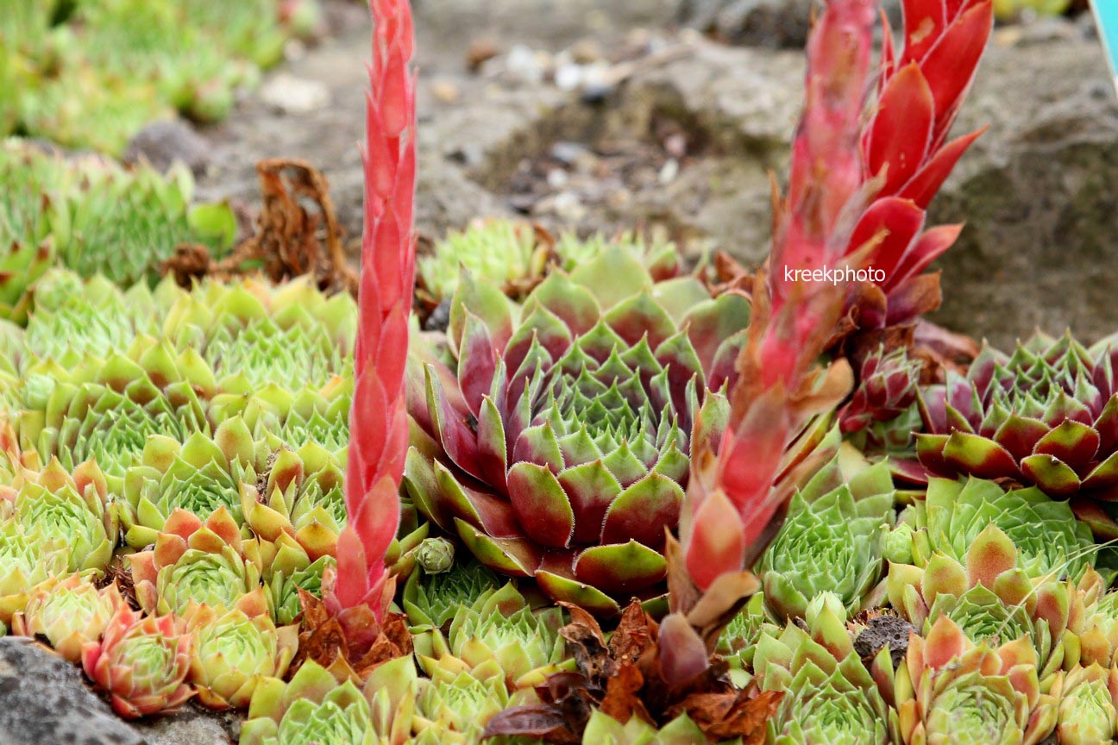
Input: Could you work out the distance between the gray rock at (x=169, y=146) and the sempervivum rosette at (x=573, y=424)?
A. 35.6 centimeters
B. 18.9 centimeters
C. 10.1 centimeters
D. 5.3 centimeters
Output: A. 35.6 centimeters
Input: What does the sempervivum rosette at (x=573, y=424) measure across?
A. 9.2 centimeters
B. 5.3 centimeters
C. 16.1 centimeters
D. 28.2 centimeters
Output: A. 9.2 centimeters
